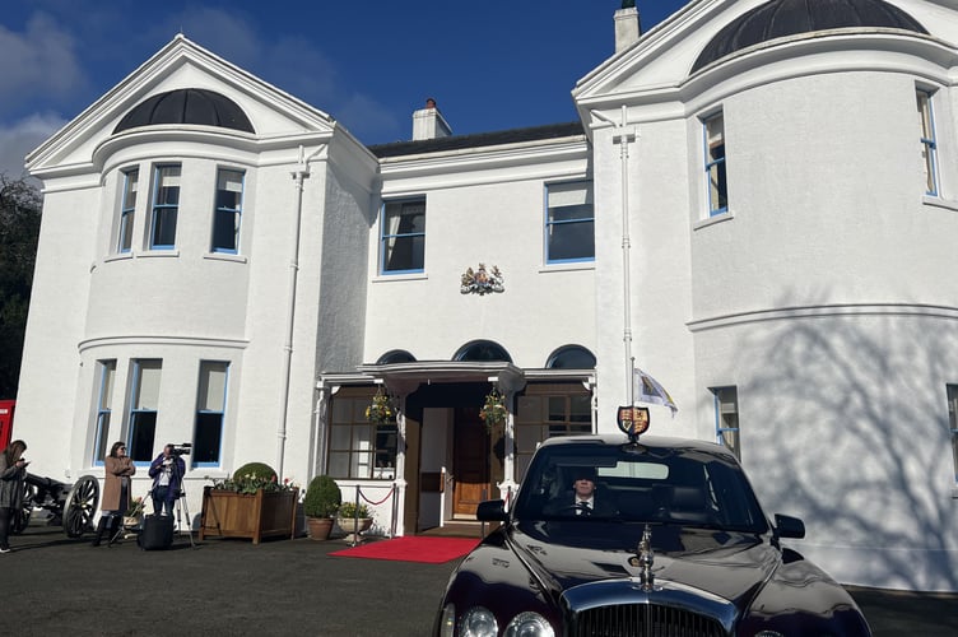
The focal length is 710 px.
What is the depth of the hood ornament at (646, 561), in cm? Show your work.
Edge pixels: (646, 524), (645, 591)
Real size ~ 31.3 cm
Apparent size = sqrt((646 - 645)**2 + (591 - 524)**2) = 67 px
Depth = focal length * real size / apparent size = 710 * 31.3 / 67 = 331.7 cm
